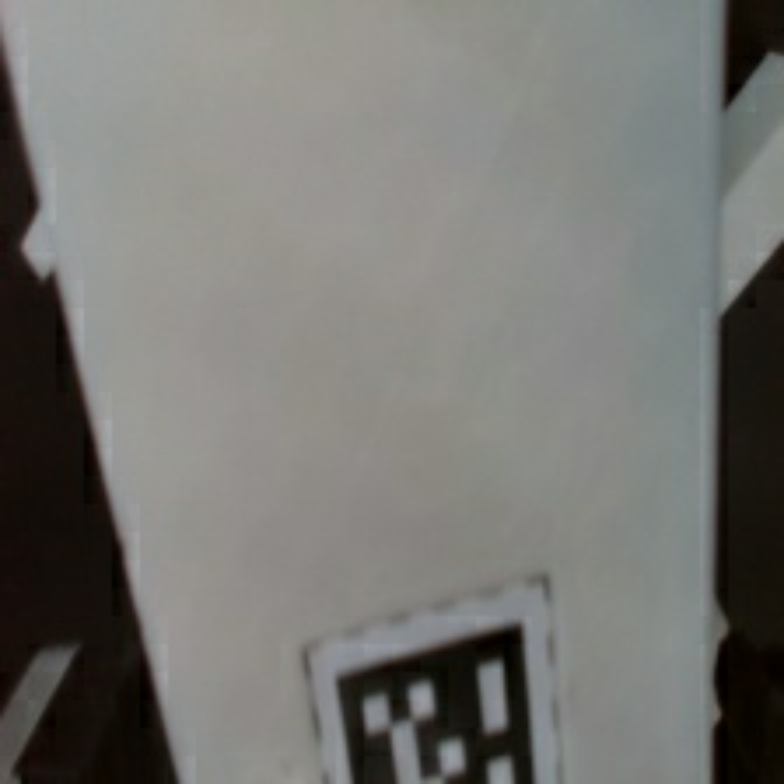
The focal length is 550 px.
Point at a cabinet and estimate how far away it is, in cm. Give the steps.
Position in the image: (386, 316)
Edges: (89, 392), (712, 392)
Size in pixels = 712 - 89 = 623 px
Actual size ≈ 5.4 cm
Depth = focal length × actual size / size in pixels = 550 × 5.4 / 623 = 4.8 cm
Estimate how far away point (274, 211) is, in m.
0.04
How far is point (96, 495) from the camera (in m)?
0.24
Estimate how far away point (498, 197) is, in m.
0.05
